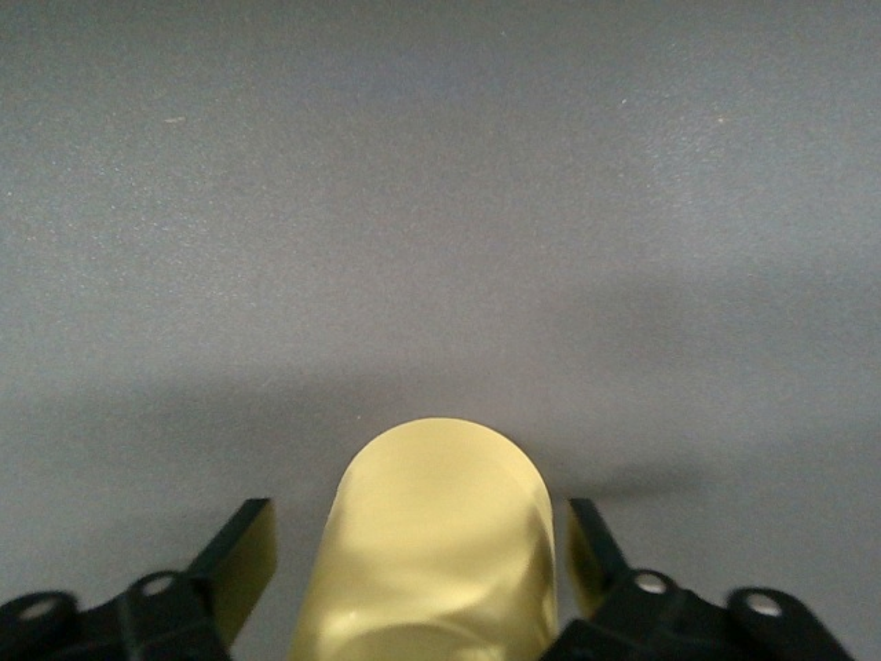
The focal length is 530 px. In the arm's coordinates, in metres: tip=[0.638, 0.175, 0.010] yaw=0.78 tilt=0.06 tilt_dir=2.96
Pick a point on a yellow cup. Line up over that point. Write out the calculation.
Yellow cup: at (432, 570)
Where the gripper would land: (409, 526)
Offset right in the picture ≈ 0.010 m
Offset up in the picture ≈ 0.016 m (measured parallel to the ground, though from here the point appears below the landing spot)
Picture right, in the arm's axes = (cos(yaw), sin(yaw)) = (cos(0.78), sin(0.78)) = (0.711, 0.703)
Picture up, in the arm's axes = (-sin(yaw), cos(yaw)) = (-0.703, 0.711)
Move = offset right * picture right + offset up * picture up = 0.010 * (0.711, 0.703) + 0.016 * (-0.703, 0.711) = (-0.004, 0.018) m
Goal = tip + move = (0.638, 0.175) + (-0.004, 0.018) = (0.634, 0.193) m
Distance to move = sqrt((-0.004)^2 + 0.018^2) = 0.018 m
Lined up before the move (within 0.02 m)? 0.018 < 0.02, so yes
